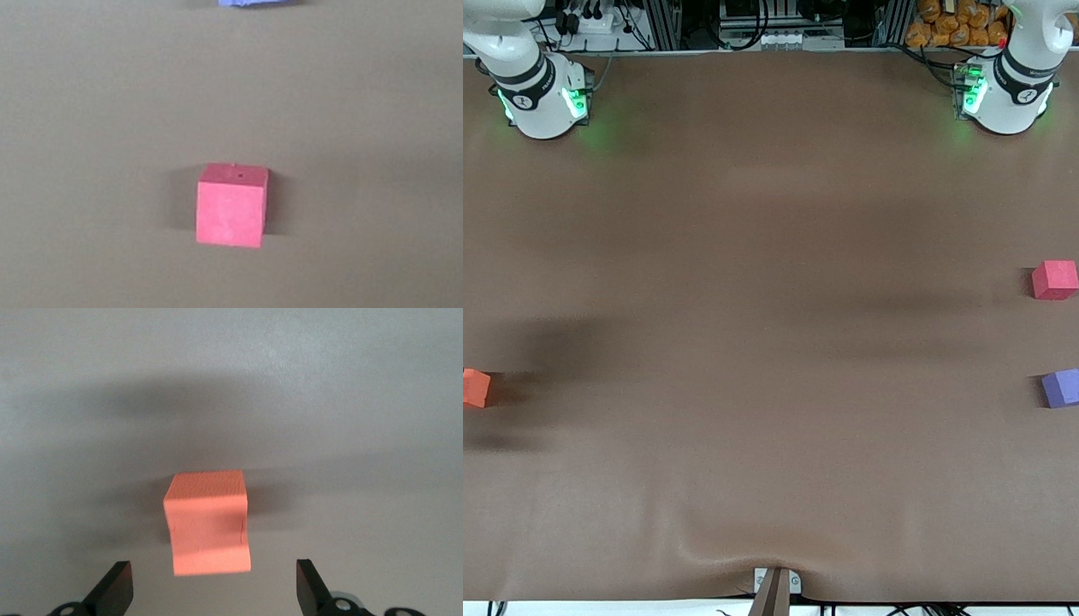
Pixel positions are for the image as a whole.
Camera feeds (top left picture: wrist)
If I'm looking through this camera, how far away is the pinkish-red cube at (232, 205)?
~55.7 cm
Tell me the width of the pinkish-red cube at (232, 205) in the real world.
~6.3 cm
